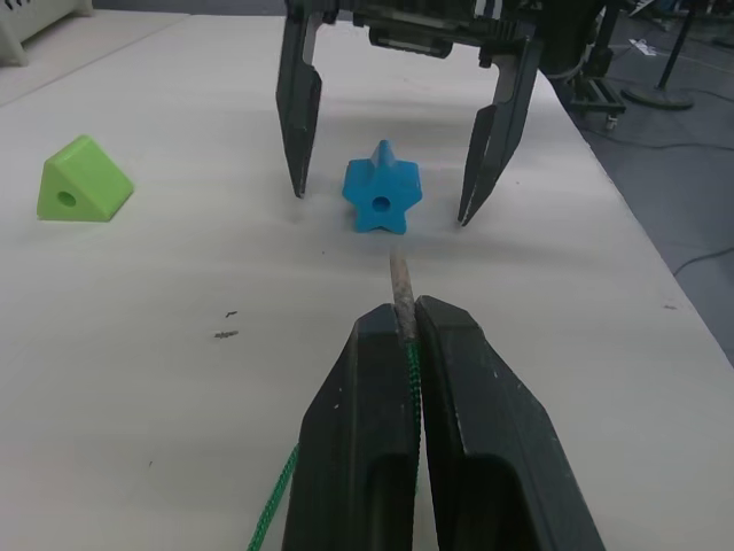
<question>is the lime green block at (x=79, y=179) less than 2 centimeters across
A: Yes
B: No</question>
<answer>B</answer>
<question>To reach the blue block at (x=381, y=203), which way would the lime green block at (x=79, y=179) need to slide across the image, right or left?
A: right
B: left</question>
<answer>A</answer>
